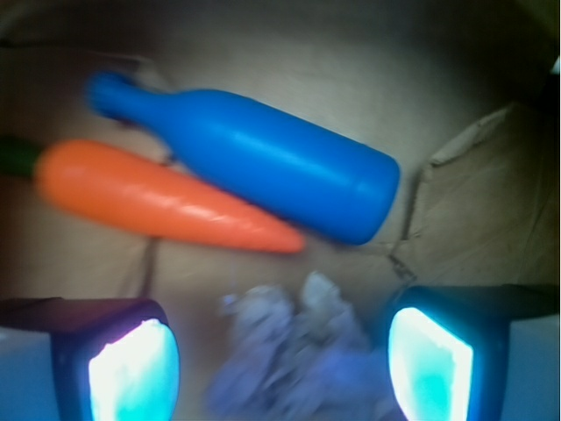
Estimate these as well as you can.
(1) If a robot correctly reported which side of the orange carrot the blue bottle at pixel (273, 161) is on, what did it report, left or right?
Solution: right
(2) Which way, left or right, should you tell someone standing in front of the camera and facing it to turn so the orange carrot is straight ahead?
Solution: right
